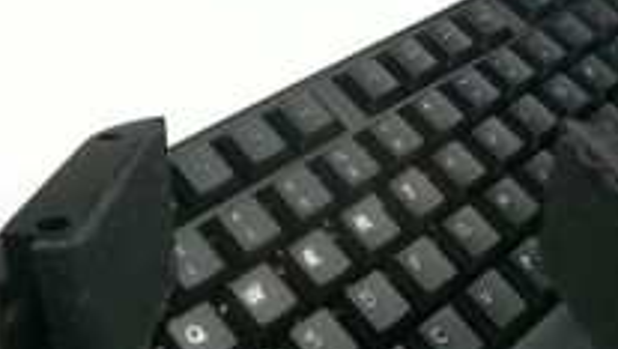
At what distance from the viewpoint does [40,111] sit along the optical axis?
21.3 cm

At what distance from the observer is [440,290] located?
0.175 m

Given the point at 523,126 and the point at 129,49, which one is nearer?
the point at 523,126

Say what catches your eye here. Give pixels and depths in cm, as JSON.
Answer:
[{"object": "letter keys", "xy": [368, 228], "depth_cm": 18.1}]

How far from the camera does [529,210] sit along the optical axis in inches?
7.64

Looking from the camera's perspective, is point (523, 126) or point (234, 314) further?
point (523, 126)

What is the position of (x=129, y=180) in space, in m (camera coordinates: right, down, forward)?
(-0.025, 0.001, 0.093)

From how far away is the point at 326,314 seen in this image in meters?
0.164

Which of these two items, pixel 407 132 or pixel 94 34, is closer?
pixel 407 132

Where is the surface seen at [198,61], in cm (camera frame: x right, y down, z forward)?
(-4.0, -4.0, 23.8)

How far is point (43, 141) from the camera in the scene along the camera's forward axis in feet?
0.677

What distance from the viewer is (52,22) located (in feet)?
0.780

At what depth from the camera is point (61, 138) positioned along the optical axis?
208 mm

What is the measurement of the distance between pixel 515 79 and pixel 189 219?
0.400 feet

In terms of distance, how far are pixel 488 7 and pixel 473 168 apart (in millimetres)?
77

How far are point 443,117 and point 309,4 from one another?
88 millimetres

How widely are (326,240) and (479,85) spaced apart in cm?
8.3

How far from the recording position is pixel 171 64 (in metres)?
0.235
